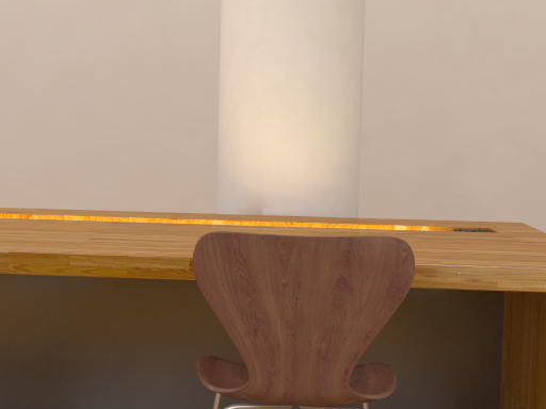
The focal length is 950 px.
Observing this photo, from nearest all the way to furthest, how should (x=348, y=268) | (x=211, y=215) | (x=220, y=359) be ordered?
(x=348, y=268) < (x=220, y=359) < (x=211, y=215)

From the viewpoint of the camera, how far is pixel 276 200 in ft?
8.79

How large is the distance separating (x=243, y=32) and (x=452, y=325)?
1000mm

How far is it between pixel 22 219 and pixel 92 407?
62cm

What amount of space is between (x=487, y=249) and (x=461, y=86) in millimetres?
2384

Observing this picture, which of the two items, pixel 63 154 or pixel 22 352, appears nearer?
pixel 22 352

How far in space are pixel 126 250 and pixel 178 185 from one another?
8.18ft

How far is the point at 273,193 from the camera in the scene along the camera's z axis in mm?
2676

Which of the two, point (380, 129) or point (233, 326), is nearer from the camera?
point (233, 326)

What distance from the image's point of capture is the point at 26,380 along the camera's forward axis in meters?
2.66

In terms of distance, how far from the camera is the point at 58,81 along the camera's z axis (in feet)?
14.3

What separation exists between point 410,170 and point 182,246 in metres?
2.55

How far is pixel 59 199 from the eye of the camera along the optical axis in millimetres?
4416

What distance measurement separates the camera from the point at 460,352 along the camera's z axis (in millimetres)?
2666

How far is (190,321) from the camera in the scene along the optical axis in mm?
2648

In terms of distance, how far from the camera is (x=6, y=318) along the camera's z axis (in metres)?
2.64

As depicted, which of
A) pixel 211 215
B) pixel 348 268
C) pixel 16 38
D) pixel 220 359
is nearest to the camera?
pixel 348 268

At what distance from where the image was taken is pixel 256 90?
2666 mm

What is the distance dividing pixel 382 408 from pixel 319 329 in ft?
3.49

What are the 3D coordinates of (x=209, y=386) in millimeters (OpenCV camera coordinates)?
(-119, 338, 1766)

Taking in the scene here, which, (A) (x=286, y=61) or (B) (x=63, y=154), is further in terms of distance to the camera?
(B) (x=63, y=154)

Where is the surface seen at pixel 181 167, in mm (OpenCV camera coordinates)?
(-427, -172, 4410)

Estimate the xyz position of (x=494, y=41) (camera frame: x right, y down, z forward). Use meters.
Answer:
(1.00, -0.74, 4.37)
